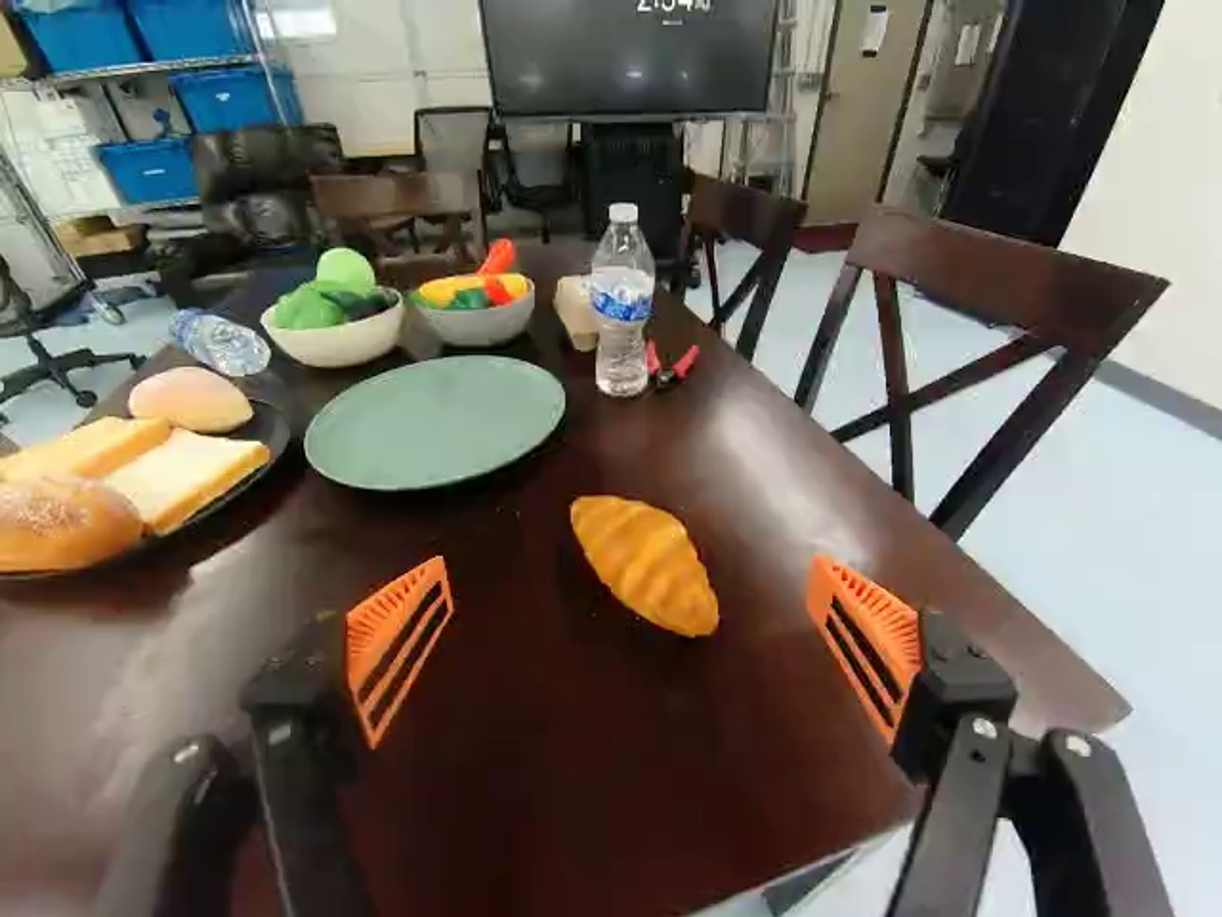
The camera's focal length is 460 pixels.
Looking through the camera, the black plate at pixel (279, 436) is about 45.9 cm away.
Of the empty green plate at pixel (438, 421) and the dark table, the more distant from the viewpoint is the empty green plate.
Lengthwise, the croissant comes in at around 10.9 cm.
